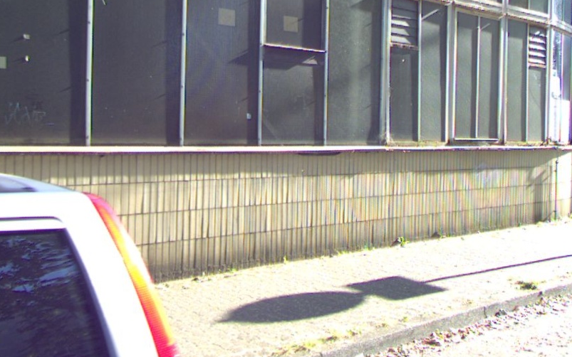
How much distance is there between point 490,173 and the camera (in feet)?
32.8

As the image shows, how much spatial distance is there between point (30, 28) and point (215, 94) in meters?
1.97

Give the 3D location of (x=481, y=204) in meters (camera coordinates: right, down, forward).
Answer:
(2.54, 0.31, 9.88)

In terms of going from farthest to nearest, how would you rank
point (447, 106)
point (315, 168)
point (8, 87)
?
point (447, 106)
point (315, 168)
point (8, 87)

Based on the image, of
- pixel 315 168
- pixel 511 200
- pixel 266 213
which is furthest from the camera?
pixel 511 200

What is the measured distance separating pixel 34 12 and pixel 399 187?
4.85 m

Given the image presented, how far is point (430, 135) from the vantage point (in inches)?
359

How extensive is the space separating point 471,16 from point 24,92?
22.6 feet

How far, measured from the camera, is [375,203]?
826 centimetres

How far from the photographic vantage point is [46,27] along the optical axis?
5267 mm

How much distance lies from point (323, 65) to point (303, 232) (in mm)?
2555

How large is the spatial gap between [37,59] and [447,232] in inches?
230

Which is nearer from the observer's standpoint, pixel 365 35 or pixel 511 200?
pixel 365 35

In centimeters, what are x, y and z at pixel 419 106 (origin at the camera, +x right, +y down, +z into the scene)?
(160, -86, 888)

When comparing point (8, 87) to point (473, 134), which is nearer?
point (8, 87)

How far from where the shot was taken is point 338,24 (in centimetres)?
894

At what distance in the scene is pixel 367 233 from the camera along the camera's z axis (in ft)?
26.8

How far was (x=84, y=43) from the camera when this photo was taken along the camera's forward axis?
5572 millimetres

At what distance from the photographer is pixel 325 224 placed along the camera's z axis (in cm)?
768

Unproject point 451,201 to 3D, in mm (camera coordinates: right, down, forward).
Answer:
(2053, 260, 9365)

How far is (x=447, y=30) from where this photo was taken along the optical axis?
30.7 ft

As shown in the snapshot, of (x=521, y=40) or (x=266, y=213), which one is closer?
(x=266, y=213)

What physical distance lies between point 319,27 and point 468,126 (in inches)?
93.1
